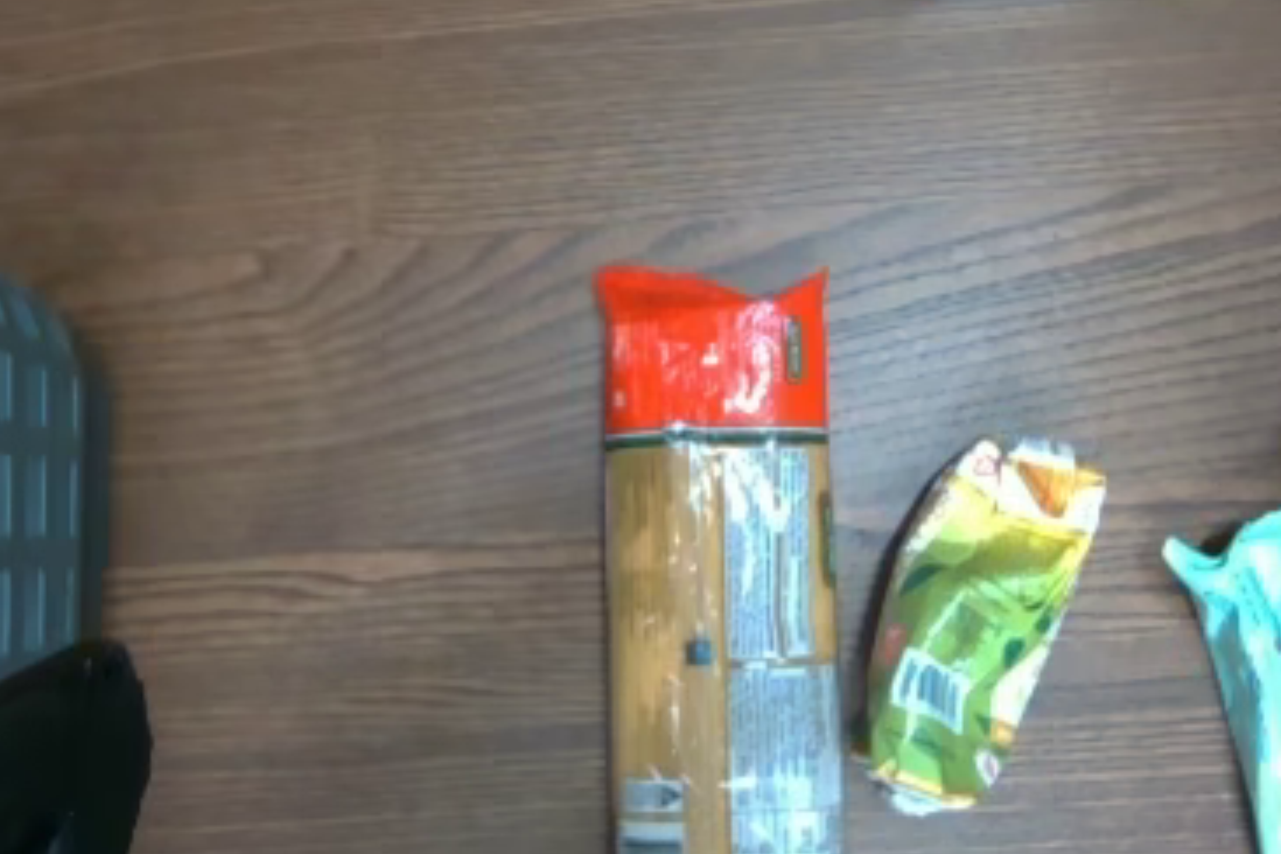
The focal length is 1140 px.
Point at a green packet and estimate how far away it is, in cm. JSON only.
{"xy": [1002, 526], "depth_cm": 40.7}
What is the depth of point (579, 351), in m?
0.458
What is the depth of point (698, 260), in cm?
46.5
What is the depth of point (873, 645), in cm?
40.0
